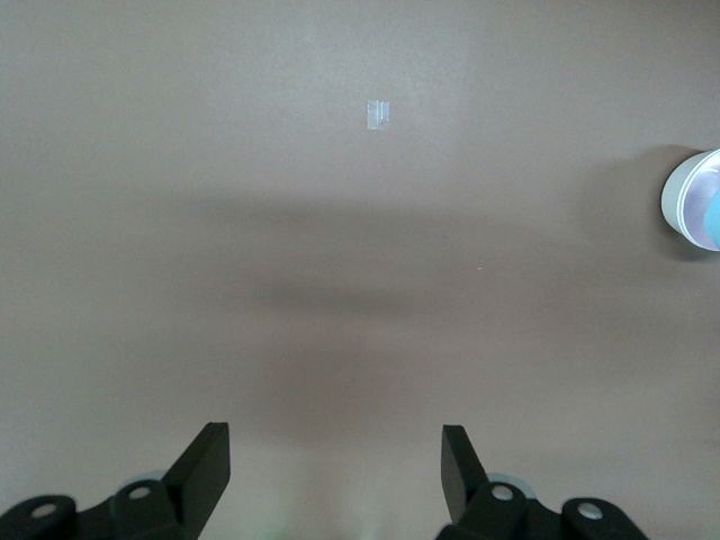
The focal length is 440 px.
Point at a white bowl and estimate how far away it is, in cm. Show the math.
Position in the image: (691, 188)
Endpoints: (690, 158), (690, 241)
Apparent size = 241 - 158 = 83 px
True size ≈ 9.8 cm
Depth = focal length · true size / apparent size = 440 · 9.8 / 83 = 52.0 cm
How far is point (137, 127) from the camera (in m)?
0.482
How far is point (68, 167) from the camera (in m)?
0.490
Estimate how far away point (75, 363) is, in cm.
56.2
